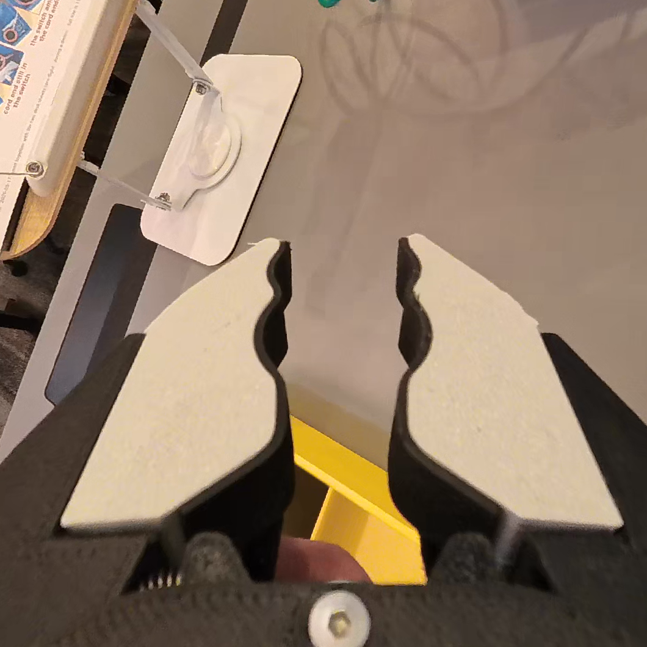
[request] What's the distance from my viewpoint to the spot at pixel (93, 412)?
1. 4 centimeters
2. 8 centimeters
[reply] 2.
[request] What's the depth to the spot at pixel (46, 226)?
1. 17 centimeters
2. 37 centimeters
[reply] 2.
[request] What depth does the camera see the spot at pixel (139, 135) at?
1. 244 centimeters
2. 31 centimeters
3. 62 centimeters
4. 123 centimeters
[reply] 3.
[request] If I drew a straight line from the spot at pixel (93, 412) to the spot at pixel (522, 80), how long would it be?
1. 125 centimeters
2. 68 centimeters
3. 37 centimeters
[reply] 3.
